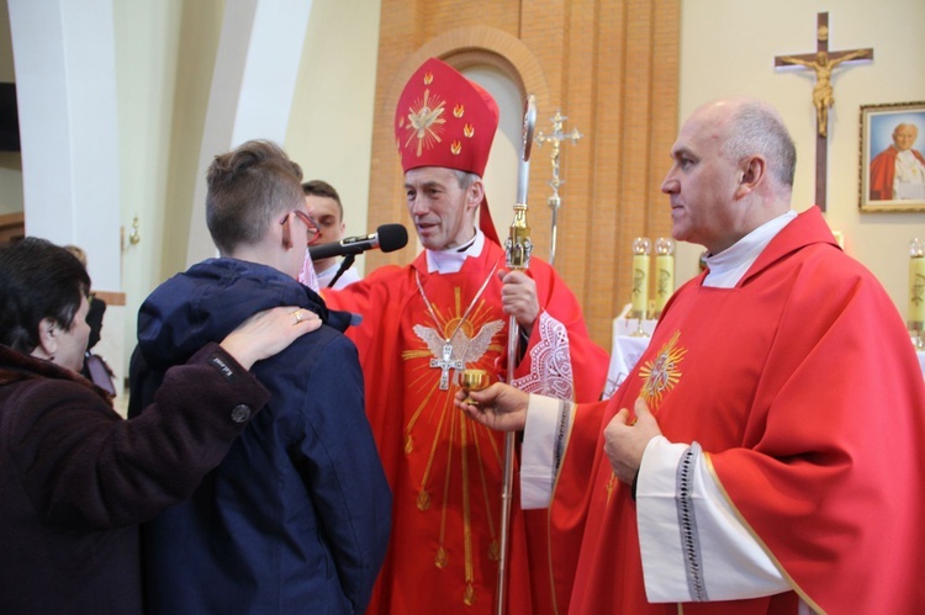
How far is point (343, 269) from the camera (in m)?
2.594
